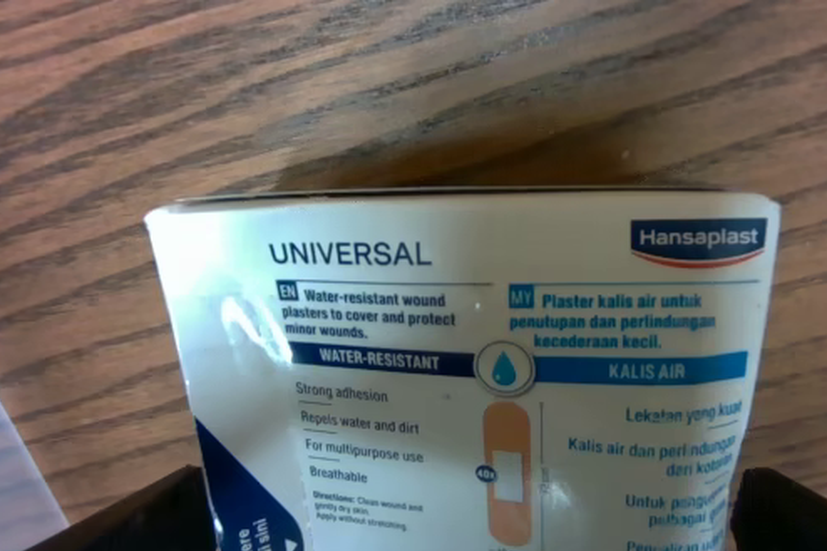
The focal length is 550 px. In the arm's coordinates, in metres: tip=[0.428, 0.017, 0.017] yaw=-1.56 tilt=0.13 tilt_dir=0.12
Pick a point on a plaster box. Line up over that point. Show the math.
Plaster box: pixel (474, 386)
Spot straight below the gripper: (467, 498)
Error right in the picture ≈ 0.000 m
Error up in the picture ≈ 0.029 m
Picture right, in the arm's axes = (cos(yaw), sin(yaw)) = (cos(-1.56), sin(-1.56)) = (0.011, -1.000)
Picture up, in the arm's axes = (-sin(yaw), cos(yaw)) = (1.000, 0.011)
Move = error right × picture right + error up × picture up = 0.000 × (0.011, -1.000) + 0.029 × (1.000, 0.011) = (0.029, 0.000) m
Goal = tip + move = (0.428, 0.017) + (0.029, 0.000) = (0.457, 0.017) m
Distance to move = √(0.029² + 0.000²) = 0.029 m
Lined up before moving (within 0.02 m)? 0.029 ≥ 0.02, so no
